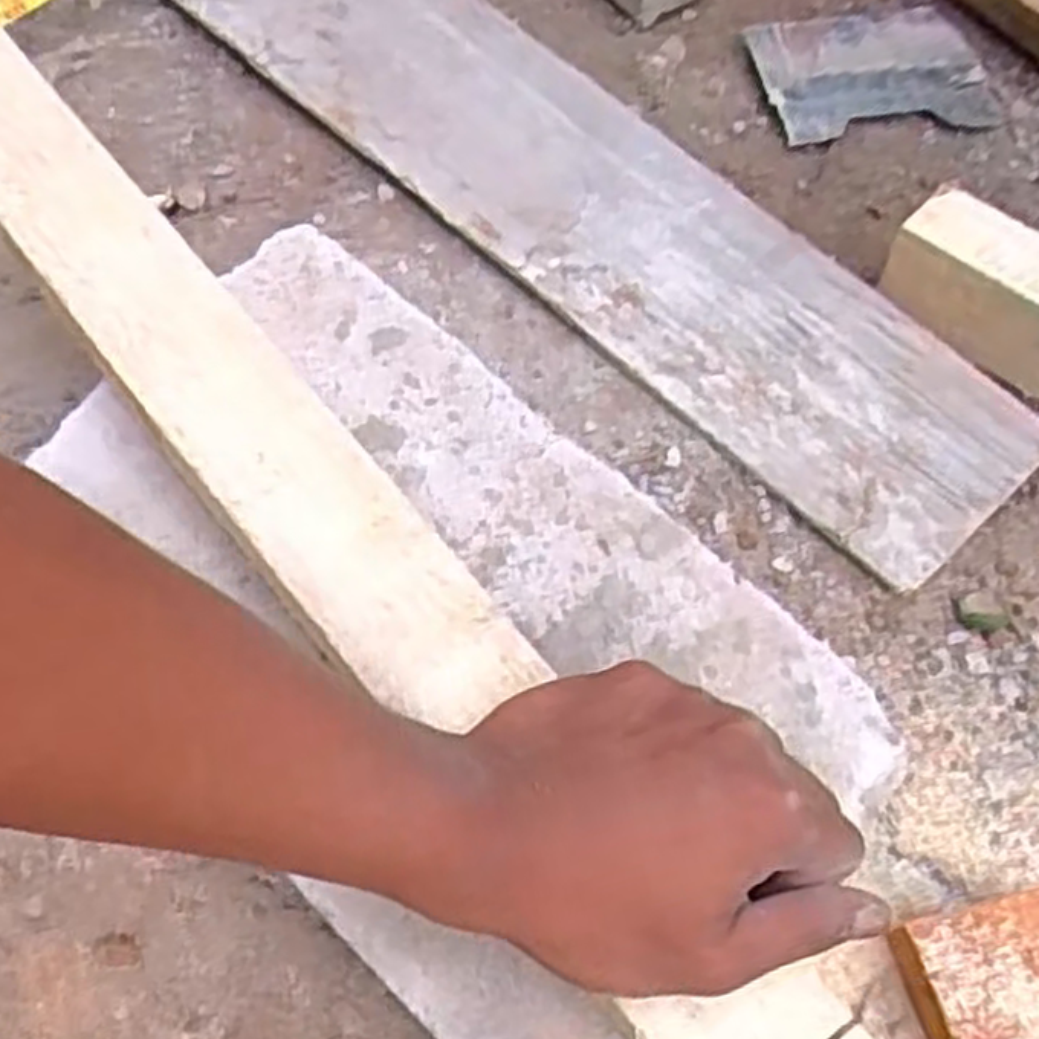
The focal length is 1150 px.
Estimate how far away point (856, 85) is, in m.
0.64
